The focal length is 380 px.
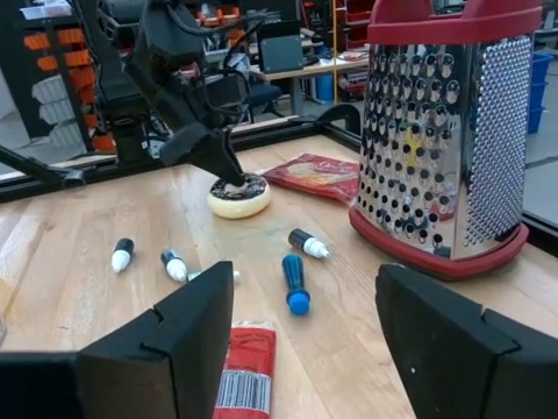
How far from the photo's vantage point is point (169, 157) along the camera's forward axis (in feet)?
1.369

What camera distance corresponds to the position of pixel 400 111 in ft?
1.017

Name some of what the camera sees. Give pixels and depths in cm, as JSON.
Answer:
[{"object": "donut", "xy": [241, 200], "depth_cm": 46.8}]

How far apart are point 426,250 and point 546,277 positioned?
0.332 ft

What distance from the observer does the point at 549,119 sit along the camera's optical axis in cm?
327.4

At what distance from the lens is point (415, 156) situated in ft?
1.012

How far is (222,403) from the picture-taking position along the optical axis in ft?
0.744

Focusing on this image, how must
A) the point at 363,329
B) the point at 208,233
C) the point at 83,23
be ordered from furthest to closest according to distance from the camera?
the point at 83,23, the point at 208,233, the point at 363,329

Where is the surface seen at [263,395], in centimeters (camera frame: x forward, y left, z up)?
(23.3, 1.0, -11.6)

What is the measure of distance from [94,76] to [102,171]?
0.516 feet

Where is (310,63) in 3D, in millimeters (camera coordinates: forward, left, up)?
(2326, -196, 903)

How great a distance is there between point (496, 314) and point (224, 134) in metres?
0.431

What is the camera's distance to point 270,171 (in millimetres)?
573

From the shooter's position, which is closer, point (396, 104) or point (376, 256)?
point (396, 104)

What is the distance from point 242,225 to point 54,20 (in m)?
2.421

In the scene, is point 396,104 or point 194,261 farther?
point 194,261

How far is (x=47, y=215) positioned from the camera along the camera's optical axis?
54.4 cm

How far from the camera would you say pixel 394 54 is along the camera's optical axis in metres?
0.301
